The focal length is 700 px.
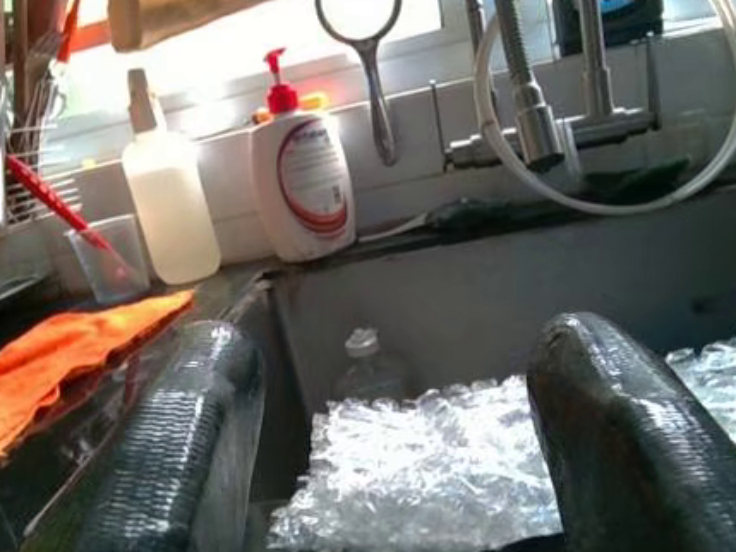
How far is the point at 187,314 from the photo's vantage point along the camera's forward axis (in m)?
0.55

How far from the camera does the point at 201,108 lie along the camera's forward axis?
75.8 centimetres

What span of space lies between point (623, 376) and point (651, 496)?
17mm

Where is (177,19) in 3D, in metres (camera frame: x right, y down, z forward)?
(-0.182, -0.243, 0.658)

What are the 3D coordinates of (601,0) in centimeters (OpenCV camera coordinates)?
(21.0, -24.9, 63.9)

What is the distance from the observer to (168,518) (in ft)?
0.19

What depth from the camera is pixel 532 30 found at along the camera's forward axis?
66.2cm

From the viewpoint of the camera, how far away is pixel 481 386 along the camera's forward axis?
22.5cm

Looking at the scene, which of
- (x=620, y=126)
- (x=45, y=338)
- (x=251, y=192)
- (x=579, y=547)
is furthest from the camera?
(x=251, y=192)

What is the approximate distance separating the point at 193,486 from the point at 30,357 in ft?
1.56

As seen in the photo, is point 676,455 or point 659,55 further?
point 659,55

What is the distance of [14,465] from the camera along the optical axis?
0.33 meters

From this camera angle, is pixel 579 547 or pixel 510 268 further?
pixel 510 268

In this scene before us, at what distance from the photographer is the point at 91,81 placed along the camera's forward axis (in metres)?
0.76

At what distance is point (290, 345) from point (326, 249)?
0.323 feet

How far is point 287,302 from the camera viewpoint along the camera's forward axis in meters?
0.65

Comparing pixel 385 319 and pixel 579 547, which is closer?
pixel 579 547

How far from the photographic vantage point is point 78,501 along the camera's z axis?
2.40 inches

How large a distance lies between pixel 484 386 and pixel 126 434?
0.559 ft

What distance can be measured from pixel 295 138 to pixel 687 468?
589 mm

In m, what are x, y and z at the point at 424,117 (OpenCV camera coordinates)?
(0.053, -0.152, 0.670)

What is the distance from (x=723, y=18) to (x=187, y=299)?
0.53 meters

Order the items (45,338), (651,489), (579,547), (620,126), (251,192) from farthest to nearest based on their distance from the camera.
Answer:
(251,192), (620,126), (45,338), (579,547), (651,489)
